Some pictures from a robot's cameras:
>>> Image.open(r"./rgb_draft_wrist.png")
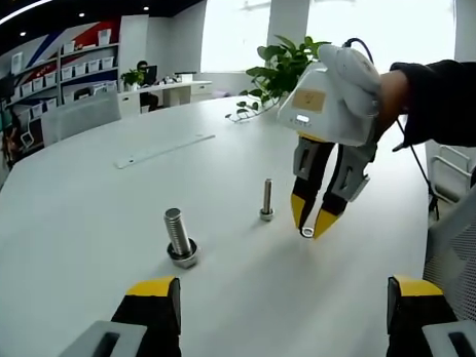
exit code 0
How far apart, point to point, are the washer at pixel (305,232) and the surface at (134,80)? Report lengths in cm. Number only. 354.4
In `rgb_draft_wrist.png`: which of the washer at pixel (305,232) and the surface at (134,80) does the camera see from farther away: surface at (134,80)
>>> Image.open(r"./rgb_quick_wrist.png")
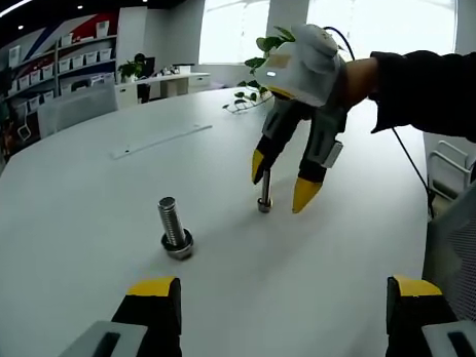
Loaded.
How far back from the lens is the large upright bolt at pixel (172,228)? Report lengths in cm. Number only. 20.3
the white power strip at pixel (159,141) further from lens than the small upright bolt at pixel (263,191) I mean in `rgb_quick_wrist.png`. yes
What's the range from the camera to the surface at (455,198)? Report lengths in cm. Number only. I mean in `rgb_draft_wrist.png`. 81.2
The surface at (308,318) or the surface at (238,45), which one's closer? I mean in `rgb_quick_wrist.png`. surface at (308,318)
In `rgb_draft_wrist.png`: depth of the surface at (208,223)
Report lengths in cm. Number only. 29.1
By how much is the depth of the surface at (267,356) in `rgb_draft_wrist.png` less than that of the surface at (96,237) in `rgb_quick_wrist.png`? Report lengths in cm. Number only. 10.4
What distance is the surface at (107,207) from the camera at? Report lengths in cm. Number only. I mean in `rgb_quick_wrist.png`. 29.1
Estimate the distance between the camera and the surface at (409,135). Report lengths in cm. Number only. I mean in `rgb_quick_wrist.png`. 71.6
